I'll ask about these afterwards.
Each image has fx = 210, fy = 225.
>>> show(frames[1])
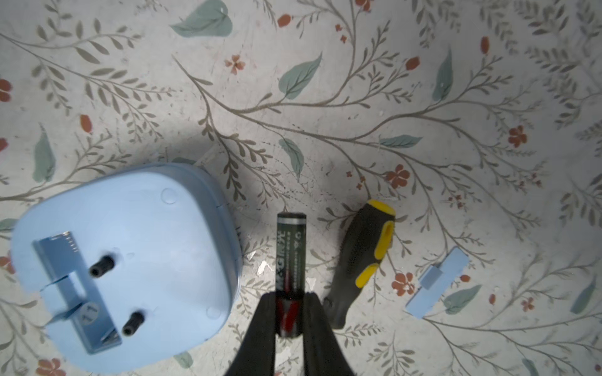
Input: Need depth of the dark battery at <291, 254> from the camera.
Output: Roughly 92 mm.
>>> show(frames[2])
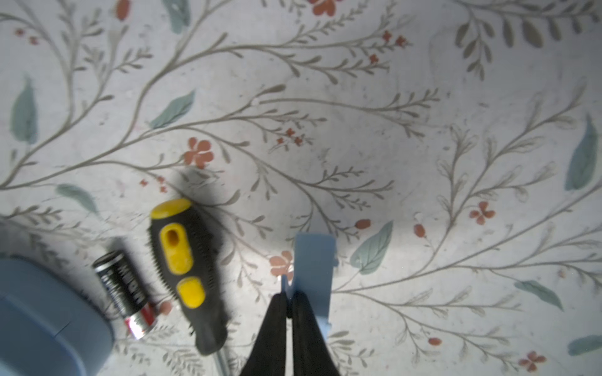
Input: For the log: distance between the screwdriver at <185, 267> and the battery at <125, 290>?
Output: It's about 52 mm.
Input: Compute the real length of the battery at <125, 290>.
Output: It's about 50 mm long.
